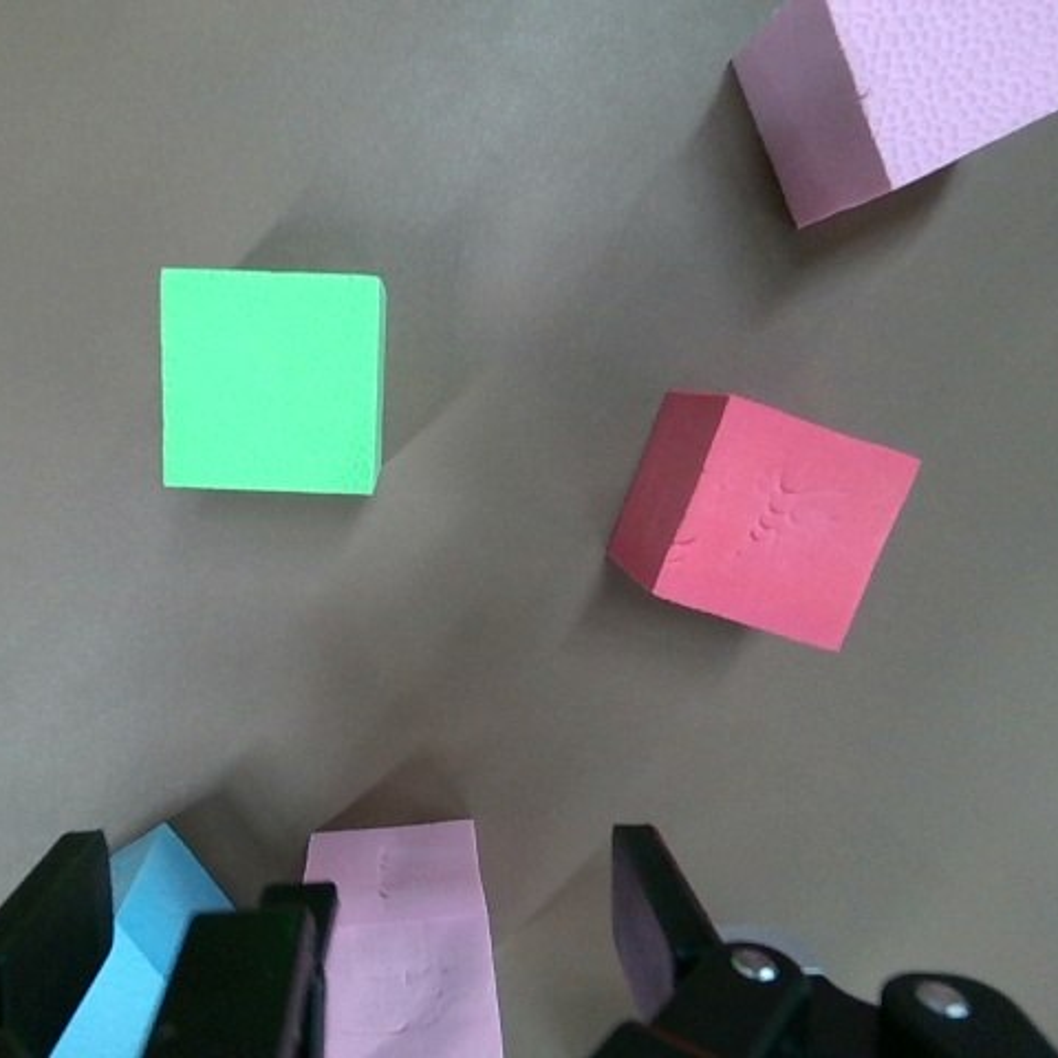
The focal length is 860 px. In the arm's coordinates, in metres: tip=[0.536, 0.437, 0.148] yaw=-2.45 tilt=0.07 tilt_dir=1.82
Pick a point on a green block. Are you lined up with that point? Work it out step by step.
Green block: at (272, 353)
Where the gripper would land: (396, 622)
Offset right in the image ≈ -0.029 m
Offset up in the image ≈ 0.095 m
Image right, in the arm's axes = (cos(yaw), sin(yaw)) = (cos(-2.45), sin(-2.45)) = (-0.770, -0.638)
Image up, in the arm's axes = (-sin(yaw), cos(yaw)) = (0.638, -0.770)
Move = offset right · image right + offset up · image up = -0.029 · (-0.770, -0.638) + 0.095 · (0.638, -0.770) = (0.083, -0.055) m
Goal = tip + move = (0.536, 0.437) + (0.083, -0.055) = (0.619, 0.382) m
Length of the move = √(0.083² + (-0.055)²) = 0.100 m
Lined up (within 0.02 m)? 0.100 ≥ 0.02, so no
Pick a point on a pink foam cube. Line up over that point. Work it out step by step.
Pink foam cube: at (757, 516)
Where the gripper would land: (396, 622)
Offset right in the image ≈ 0.108 m
Offset up in the image ≈ 0.047 m
Image right, in the arm's axes = (cos(yaw), sin(yaw)) = (cos(-2.45), sin(-2.45)) = (-0.770, -0.638)
Image up, in the arm's axes = (-sin(yaw), cos(yaw)) = (0.638, -0.770)
Move = offset right · image right + offset up · image up = 0.108 · (-0.770, -0.638) + 0.047 · (0.638, -0.770) = (-0.053, -0.105) m
Goal = tip + move = (0.536, 0.437) + (-0.053, -0.105) = (0.483, 0.332) m
Length of the move = √((-0.053)² + (-0.105)²) = 0.118 m
Lined up already (within 0.02 m)? 0.118 ≥ 0.02, so no
